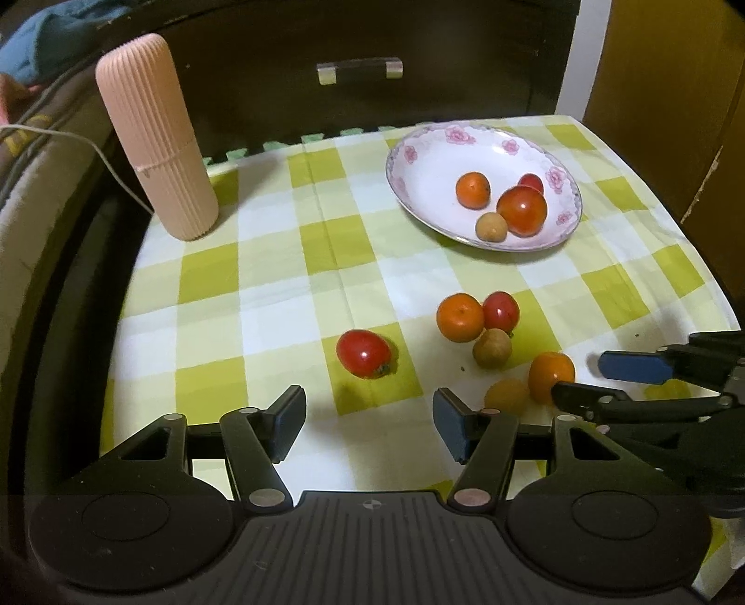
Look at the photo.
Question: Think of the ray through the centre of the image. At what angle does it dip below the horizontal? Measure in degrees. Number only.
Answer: 57

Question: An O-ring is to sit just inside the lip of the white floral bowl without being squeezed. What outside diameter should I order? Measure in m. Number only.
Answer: 0.170

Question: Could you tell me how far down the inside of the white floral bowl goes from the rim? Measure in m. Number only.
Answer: 0.029

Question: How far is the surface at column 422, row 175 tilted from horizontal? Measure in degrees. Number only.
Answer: 17

